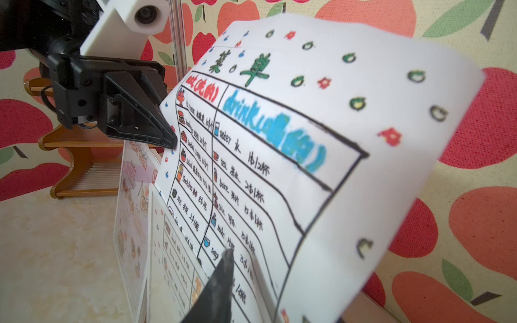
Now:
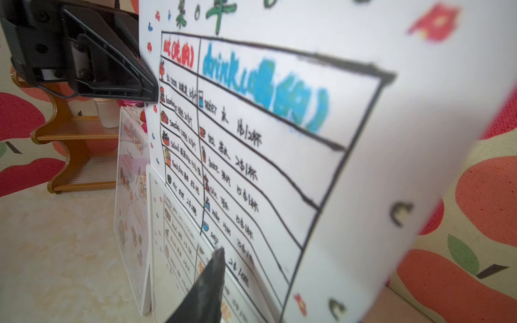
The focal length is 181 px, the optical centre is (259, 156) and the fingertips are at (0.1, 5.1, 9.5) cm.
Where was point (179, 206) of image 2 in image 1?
[182, 220]
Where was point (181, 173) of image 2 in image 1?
[190, 188]
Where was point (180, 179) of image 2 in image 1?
[187, 194]
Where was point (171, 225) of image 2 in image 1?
[170, 239]
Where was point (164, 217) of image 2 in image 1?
[164, 230]
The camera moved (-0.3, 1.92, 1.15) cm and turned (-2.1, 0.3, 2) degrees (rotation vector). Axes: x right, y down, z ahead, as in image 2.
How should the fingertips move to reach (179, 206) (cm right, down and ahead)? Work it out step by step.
In image 1: (182, 220)
Lens distortion: small
Corrected for the turn = (182, 220) rotated by (2.1, -0.3, -2) degrees = (184, 215)
Shift in y = 215 - 206 = 9 px, too small to triangulate
Depth by eye ≈ 16.9 cm
Right of the camera ≈ -7.5 cm
Down from the camera ≈ 4.4 cm
Offset = (right, down, depth) - fingertips = (-7.5, 4.4, 16.9) - (0.1, 5.1, 9.5) = (-7.6, -0.7, 7.4) cm
Between the fingers? no
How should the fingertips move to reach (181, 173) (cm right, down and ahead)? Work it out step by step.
In image 1: (190, 188)
Lens distortion: small, but non-square pixels can throw off triangulation
Depth by eye ≈ 15.2 cm
Right of the camera = (x - centre x) × depth / focal length = (181 - 259) × 15.2 / 181 = -6.6 cm
Down from the camera = (y - centre y) × depth / focal length = (173 - 156) × 15.2 / 181 = 1.4 cm
Offset = (right, down, depth) - fingertips = (-6.6, 1.4, 15.2) - (0.1, 5.1, 9.5) = (-6.7, -3.7, 5.7) cm
Between the fingers? no
